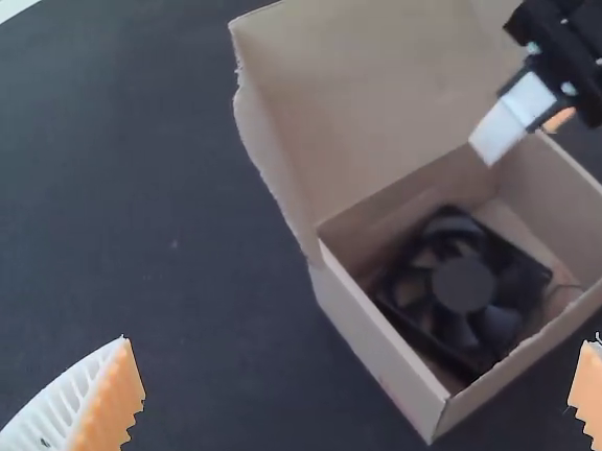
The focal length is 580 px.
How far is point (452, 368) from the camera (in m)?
0.369
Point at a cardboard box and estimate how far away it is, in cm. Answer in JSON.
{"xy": [363, 96], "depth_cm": 32.7}
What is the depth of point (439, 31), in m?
0.330
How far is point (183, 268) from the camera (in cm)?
41.9
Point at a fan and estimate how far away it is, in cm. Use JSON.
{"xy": [461, 291], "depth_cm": 34.8}
